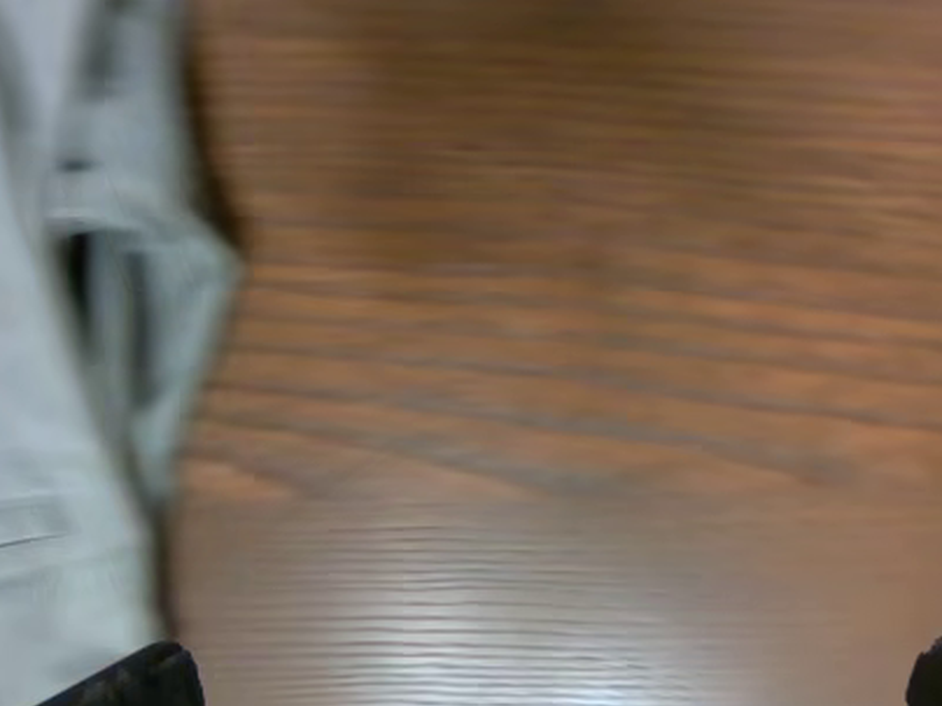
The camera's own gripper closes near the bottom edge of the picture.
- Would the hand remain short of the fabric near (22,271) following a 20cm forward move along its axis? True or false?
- False
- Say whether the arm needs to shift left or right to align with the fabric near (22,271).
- Left
